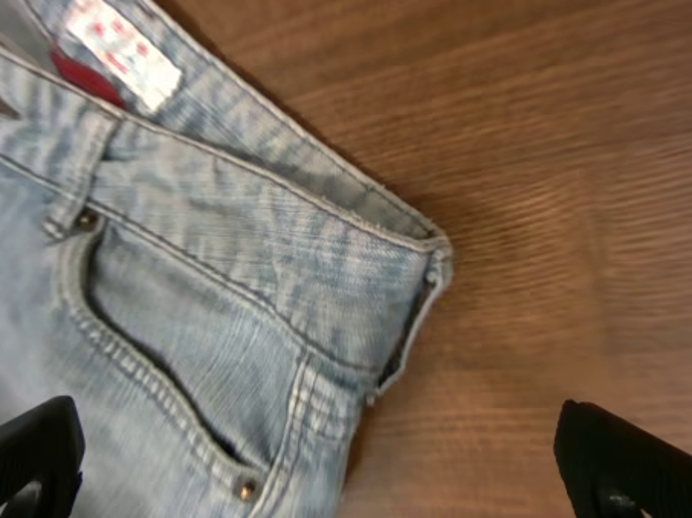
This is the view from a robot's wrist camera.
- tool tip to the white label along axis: 124 millimeters
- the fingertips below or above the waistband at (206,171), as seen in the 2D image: below
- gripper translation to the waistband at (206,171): left by 42 millimeters, then up by 23 millimeters, then forward by 91 millimeters
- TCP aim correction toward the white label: left by 86 millimeters, then up by 69 millimeters
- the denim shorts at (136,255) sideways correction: left by 72 millimeters
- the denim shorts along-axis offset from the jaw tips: 92 millimeters
